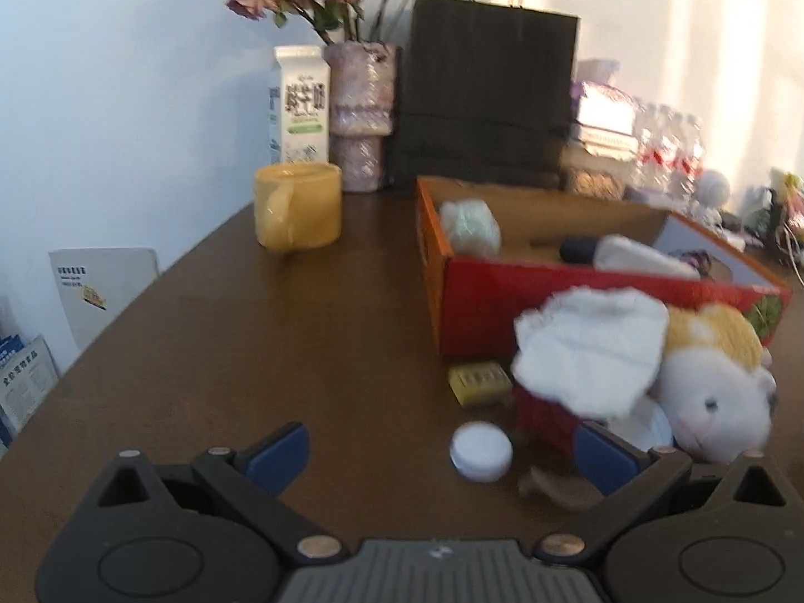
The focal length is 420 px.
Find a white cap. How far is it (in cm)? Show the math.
Location: (481, 450)
Endpoints: (449, 452), (513, 452)
Size in the image = 513 - 449 = 64 px
Real size ≈ 3.1 cm
Distance = focal length * real size / size in the image = 420 * 3.1 / 64 = 20.3 cm
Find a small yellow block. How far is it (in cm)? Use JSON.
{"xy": [479, 383], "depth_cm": 23.9}
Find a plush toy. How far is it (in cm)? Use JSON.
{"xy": [718, 391], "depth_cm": 17.8}
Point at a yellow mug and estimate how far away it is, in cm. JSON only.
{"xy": [297, 206], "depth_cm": 38.0}
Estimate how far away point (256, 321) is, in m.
0.29
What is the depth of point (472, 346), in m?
0.27
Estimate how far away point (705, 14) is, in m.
0.53
